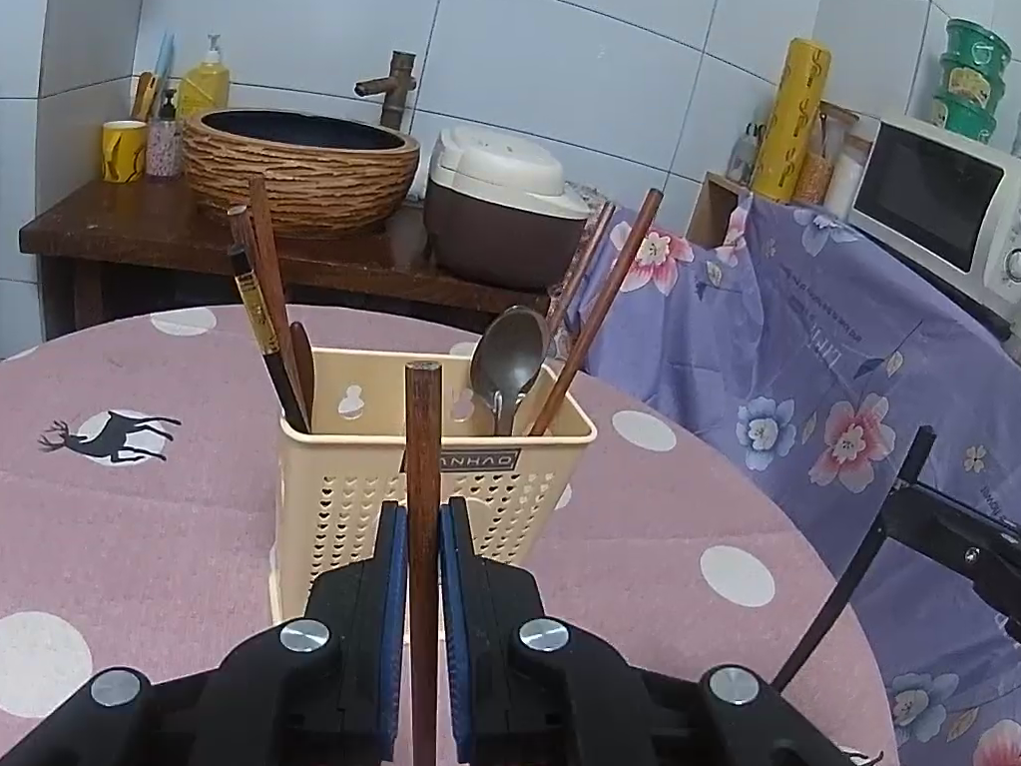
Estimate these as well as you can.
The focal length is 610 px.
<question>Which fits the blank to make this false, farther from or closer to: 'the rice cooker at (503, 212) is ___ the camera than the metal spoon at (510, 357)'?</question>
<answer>Closer to</answer>
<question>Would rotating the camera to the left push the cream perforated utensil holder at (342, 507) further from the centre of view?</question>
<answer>No</answer>
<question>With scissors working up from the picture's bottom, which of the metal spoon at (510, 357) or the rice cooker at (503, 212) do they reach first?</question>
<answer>The metal spoon</answer>
